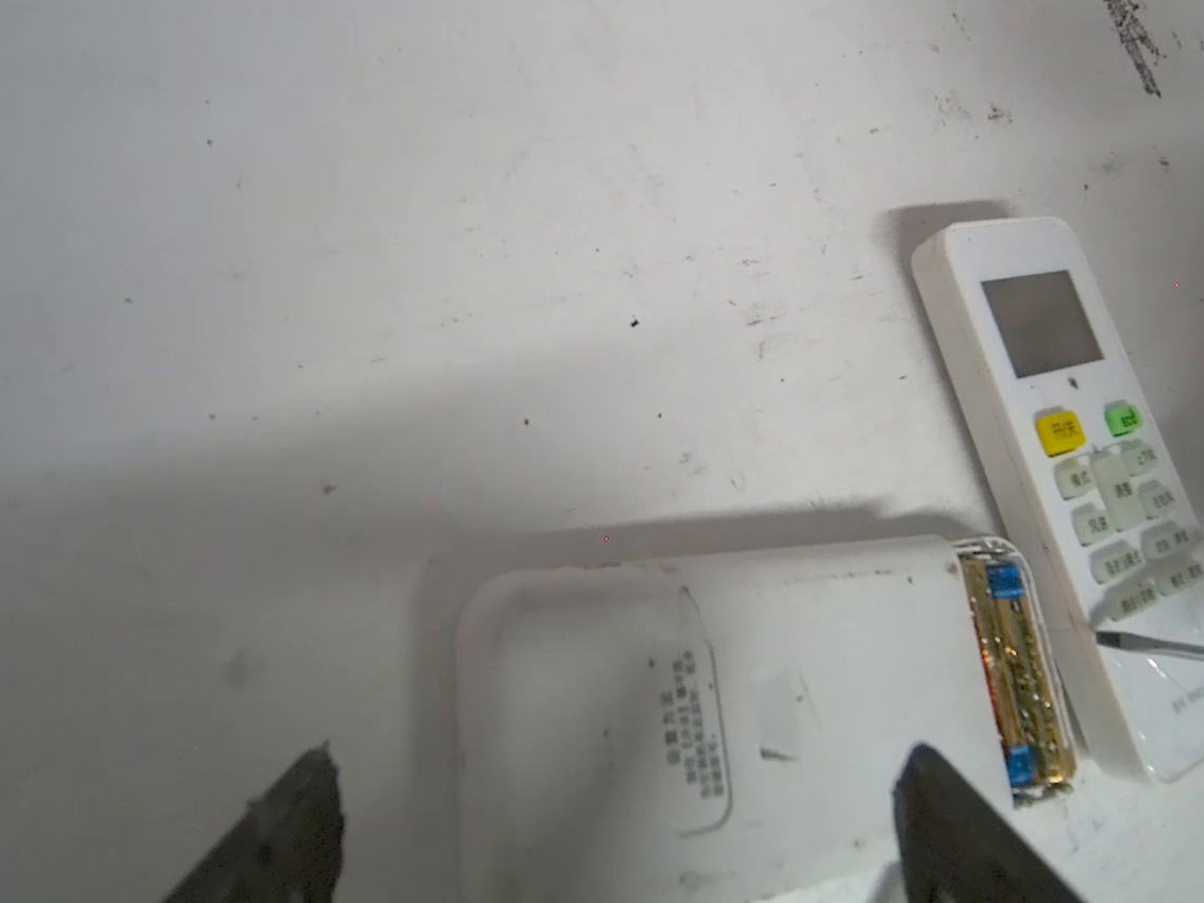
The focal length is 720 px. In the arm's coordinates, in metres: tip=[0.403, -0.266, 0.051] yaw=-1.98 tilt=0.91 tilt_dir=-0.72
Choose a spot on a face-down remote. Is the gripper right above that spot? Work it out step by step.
Face-down remote: at (701, 686)
Where the gripper would land: (555, 767)
Gap right in the picture ~ 0.026 m
Gap up in the picture ~ 0.010 m
Picture right, in the arm's axes = (cos(yaw), sin(yaw)) = (cos(-1.98), sin(-1.98)) = (-0.398, -0.917)
Picture up, in the arm's axes = (-sin(yaw), cos(yaw)) = (0.917, -0.398)
Move = gap right * picture right + gap up * picture up = 0.026 * (-0.398, -0.917) + 0.010 * (0.917, -0.398) = (-0.001, -0.028) m
Target = tip + move = (0.403, -0.266) + (-0.001, -0.028) = (0.402, -0.294) m
Distance to move = sqrt((-0.001)**2 + (-0.028)**2) = 0.028 m
Lined up (within 0.02 m)? 0.028 >= 0.02, so no
